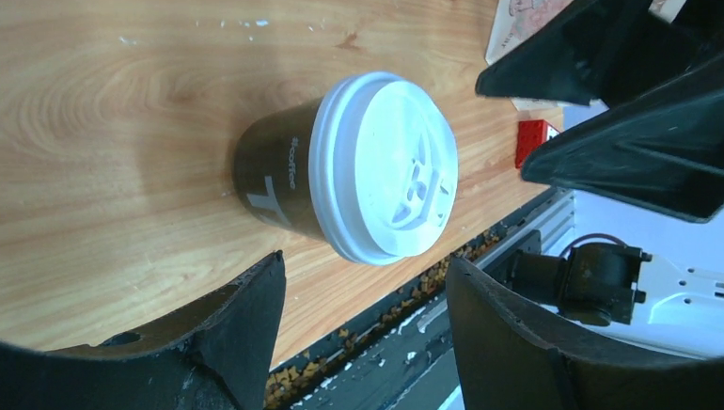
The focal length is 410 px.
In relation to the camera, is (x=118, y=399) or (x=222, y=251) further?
(x=222, y=251)

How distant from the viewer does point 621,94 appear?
0.217 m

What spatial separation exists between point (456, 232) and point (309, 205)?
0.915 ft

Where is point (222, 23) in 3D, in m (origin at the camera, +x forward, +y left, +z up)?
(0.225, 0.076, 0.099)

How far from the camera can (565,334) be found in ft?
0.259

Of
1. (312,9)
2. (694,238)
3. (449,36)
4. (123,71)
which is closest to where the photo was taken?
(123,71)

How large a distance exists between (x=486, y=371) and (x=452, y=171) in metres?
0.123

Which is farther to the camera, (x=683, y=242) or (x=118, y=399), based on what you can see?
(x=683, y=242)

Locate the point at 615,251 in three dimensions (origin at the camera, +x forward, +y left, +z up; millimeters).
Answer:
(441, -281, -52)

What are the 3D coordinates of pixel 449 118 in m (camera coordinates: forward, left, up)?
(0.408, -0.088, 0.086)

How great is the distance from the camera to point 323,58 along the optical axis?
280 mm

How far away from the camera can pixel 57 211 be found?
0.569 ft

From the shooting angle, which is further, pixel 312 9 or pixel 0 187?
pixel 312 9

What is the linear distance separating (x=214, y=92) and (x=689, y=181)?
0.756 ft

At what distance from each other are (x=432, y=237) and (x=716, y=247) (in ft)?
2.281

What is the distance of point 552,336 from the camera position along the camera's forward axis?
0.255 feet

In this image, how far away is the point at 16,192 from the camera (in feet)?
0.536

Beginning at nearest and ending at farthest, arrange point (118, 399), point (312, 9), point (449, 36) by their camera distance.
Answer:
point (118, 399)
point (312, 9)
point (449, 36)

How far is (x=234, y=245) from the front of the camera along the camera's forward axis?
0.237 m

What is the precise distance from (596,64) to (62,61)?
255 millimetres

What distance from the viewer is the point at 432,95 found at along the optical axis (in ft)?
1.248

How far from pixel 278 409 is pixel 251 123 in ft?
0.624

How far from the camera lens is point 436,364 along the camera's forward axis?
0.406 m
